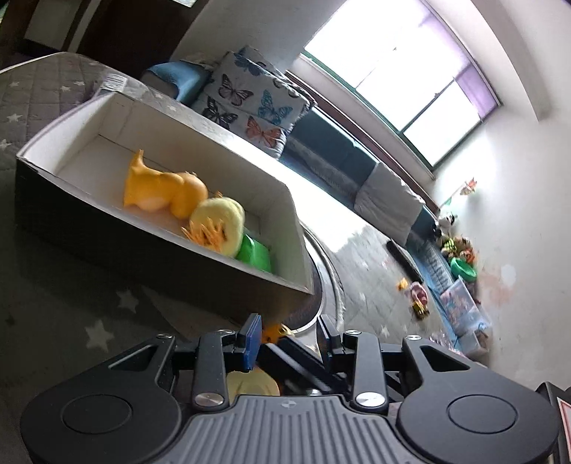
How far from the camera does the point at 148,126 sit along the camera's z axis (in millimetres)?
291

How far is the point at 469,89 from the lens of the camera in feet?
7.32

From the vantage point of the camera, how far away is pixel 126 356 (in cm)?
7.0

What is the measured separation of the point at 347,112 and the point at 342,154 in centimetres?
76.7

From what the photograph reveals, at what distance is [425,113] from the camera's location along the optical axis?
2.50 meters

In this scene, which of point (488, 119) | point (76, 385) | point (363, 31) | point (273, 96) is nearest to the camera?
point (76, 385)

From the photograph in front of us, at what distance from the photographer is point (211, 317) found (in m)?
0.24

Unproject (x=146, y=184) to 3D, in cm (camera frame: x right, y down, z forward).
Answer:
(-12.9, -4.6, 23.3)

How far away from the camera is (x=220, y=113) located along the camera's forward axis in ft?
4.77

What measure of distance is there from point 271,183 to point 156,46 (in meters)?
2.06

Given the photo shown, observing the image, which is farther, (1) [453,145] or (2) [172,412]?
(1) [453,145]

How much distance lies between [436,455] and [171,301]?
0.23 m

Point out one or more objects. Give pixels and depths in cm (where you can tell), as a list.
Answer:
- small yellow-and-orange toy (275, 333)
- butterfly-print cushion (251, 100): 149.1 cm
- open cardboard box (288, 230): 32.4 cm
- counter (46, 97)
- orange plush toy (162, 190): 24.2 cm
- bright window (396, 63)

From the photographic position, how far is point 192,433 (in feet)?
0.14

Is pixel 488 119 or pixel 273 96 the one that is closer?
pixel 273 96

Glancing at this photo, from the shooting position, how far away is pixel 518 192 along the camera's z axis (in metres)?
1.80

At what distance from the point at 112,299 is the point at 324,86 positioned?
2612mm

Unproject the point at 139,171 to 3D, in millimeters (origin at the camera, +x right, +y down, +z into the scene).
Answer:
(-137, -59, 232)
